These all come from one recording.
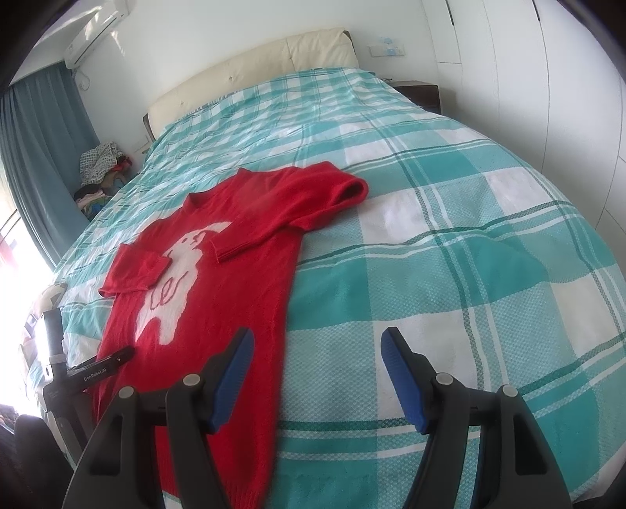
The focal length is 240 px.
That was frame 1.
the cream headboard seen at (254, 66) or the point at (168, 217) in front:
the point at (168, 217)
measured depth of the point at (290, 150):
495mm
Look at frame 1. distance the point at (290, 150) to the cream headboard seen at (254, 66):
1287mm
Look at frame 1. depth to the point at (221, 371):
83mm
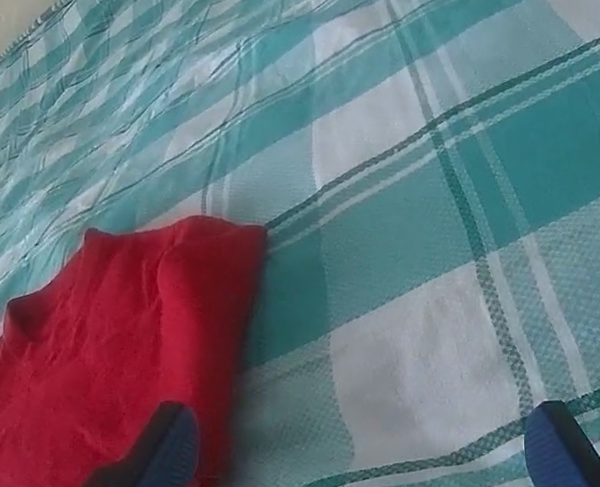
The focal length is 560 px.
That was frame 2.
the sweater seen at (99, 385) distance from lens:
323mm
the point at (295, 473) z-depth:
225mm
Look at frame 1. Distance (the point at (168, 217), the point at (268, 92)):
1147mm
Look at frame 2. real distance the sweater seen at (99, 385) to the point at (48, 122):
1039mm
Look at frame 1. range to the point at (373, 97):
782mm
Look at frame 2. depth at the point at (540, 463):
99mm
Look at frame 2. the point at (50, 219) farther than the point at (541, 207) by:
428mm
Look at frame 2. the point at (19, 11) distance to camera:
1506mm
